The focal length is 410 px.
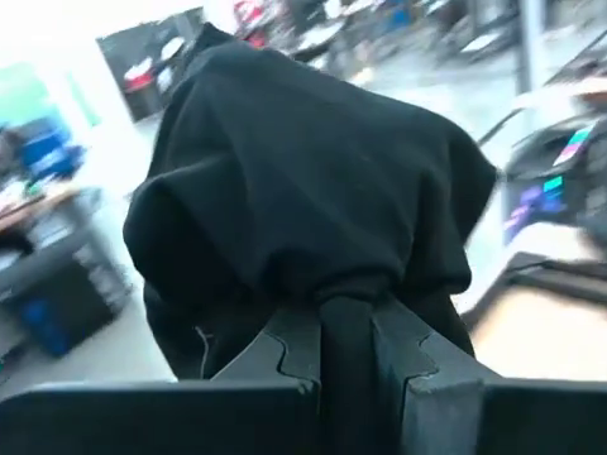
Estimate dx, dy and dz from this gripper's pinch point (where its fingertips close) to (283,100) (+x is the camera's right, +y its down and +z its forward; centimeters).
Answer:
(-1.4, -5.6, 0.7)

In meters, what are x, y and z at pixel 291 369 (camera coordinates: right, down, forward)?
(-0.002, 0.021, 0.061)

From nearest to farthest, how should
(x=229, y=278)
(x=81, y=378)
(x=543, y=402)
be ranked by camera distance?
(x=543, y=402) → (x=229, y=278) → (x=81, y=378)

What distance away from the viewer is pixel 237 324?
111 mm

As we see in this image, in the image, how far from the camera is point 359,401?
7.7cm

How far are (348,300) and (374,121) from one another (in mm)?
51

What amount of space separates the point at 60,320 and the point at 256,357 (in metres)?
2.833

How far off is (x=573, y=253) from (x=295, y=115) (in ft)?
2.593

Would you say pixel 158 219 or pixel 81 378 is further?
pixel 81 378

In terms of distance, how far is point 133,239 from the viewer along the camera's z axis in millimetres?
111

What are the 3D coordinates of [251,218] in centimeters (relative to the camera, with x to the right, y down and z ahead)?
(-1.3, -0.2, 10.3)

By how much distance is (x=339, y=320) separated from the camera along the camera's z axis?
0.276ft

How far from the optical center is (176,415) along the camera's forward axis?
3.4 centimetres

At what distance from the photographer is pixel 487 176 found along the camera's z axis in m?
0.126

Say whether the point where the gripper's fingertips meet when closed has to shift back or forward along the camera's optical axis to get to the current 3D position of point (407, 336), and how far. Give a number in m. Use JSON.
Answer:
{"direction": "back", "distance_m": 0.036}

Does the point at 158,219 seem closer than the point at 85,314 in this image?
Yes

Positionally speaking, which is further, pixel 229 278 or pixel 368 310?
pixel 229 278

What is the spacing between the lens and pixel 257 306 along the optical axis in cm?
10.9

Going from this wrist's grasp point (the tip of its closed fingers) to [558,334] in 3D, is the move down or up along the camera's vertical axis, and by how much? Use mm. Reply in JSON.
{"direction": "down", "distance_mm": 140}

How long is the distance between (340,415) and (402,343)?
0.070 ft

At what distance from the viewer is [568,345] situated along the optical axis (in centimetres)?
58.9

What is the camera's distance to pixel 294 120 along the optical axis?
0.370 feet

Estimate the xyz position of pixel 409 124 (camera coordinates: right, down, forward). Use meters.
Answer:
(0.029, -0.029, 0.115)

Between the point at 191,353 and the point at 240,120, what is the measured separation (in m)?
0.074

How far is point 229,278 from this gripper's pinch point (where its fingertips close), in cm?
2.9

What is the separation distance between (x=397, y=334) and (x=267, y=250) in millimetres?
38

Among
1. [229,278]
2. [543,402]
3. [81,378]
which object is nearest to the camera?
[543,402]
